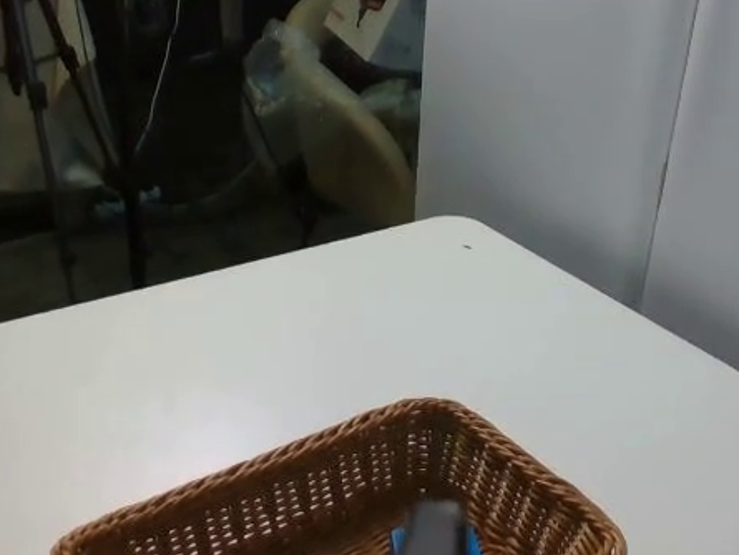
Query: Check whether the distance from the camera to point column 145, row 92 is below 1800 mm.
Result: no
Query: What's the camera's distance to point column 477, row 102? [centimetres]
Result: 119.3 cm
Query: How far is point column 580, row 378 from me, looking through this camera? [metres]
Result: 0.864 m
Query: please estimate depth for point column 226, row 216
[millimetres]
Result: 2924 mm
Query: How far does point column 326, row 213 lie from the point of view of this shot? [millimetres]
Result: 2607 mm
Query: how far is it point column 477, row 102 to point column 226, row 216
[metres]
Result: 1.813 m
